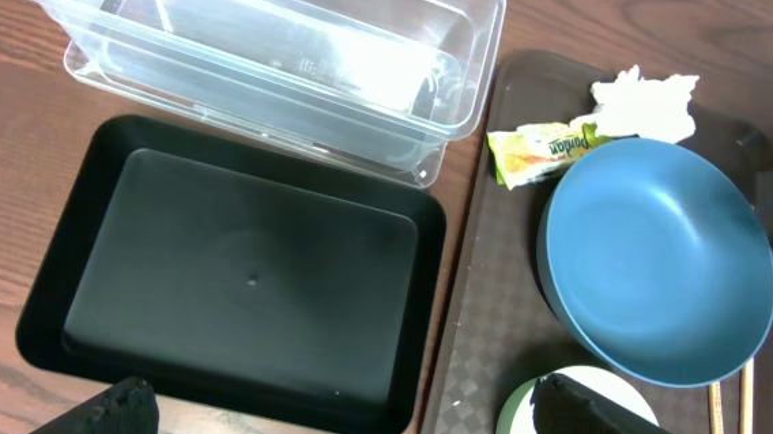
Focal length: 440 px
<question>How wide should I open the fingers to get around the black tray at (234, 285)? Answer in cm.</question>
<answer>Approximately 19.4 cm</answer>
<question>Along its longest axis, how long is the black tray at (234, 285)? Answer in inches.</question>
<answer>Approximately 10.9 in</answer>
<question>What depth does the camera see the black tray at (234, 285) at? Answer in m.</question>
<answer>Approximately 0.343 m</answer>
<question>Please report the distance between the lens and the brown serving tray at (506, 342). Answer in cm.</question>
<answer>Approximately 36.3 cm</answer>
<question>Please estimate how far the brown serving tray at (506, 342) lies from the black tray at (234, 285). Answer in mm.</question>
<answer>Approximately 225 mm</answer>
